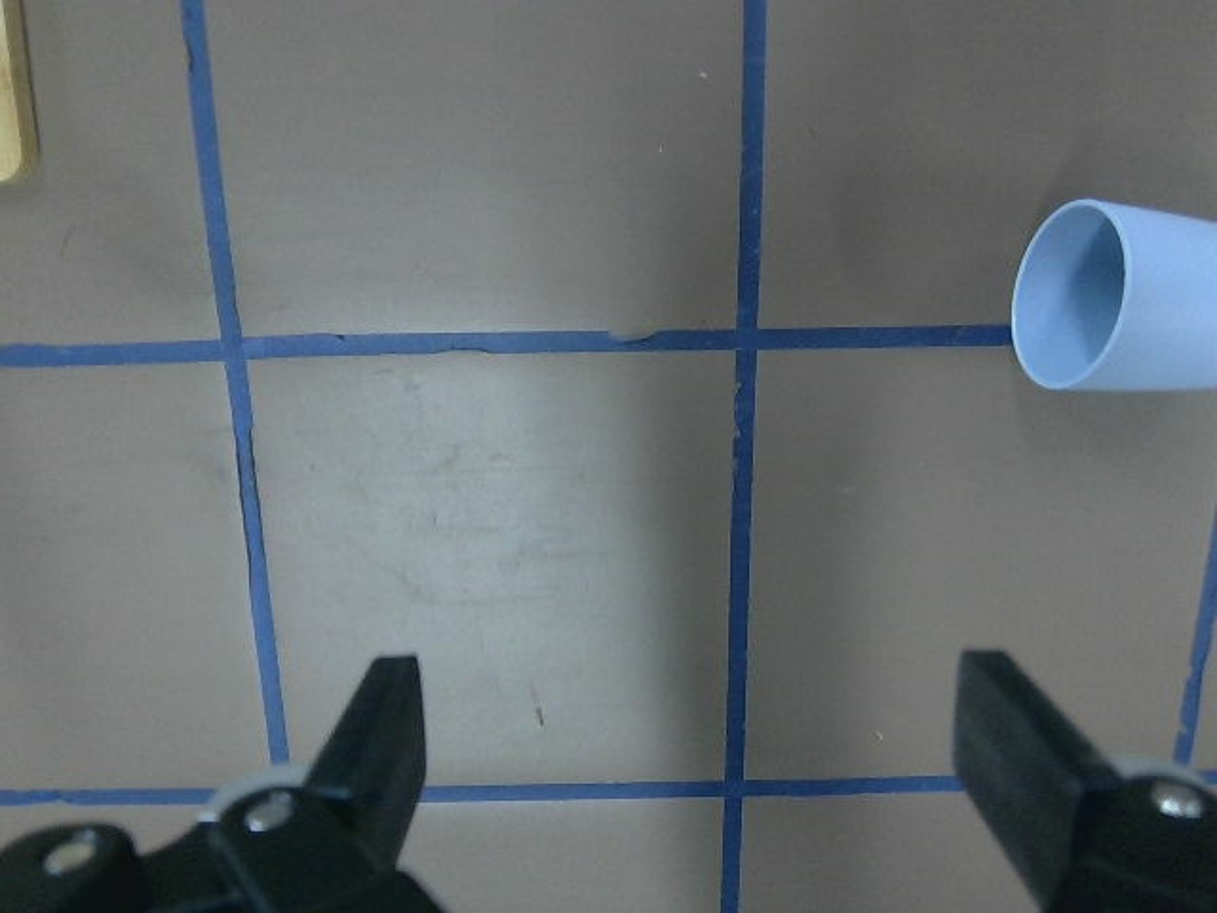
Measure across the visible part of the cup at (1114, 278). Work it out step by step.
Actual size ≈ 7.2 cm
Edges: (1114, 204), (1114, 388)
Size in pixels = 388 - 204 = 184 px
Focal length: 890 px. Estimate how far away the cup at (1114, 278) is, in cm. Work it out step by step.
Depth = focal length × actual size / size in pixels = 890 × 7.2 / 184 = 34.8 cm
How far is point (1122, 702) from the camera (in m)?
0.46
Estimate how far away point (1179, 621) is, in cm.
45.0
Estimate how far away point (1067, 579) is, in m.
0.44
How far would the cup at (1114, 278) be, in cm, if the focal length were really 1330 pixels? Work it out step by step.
Depth = focal length × actual size / size in pixels = 1330 × 7.2 / 184 = 52.0 cm
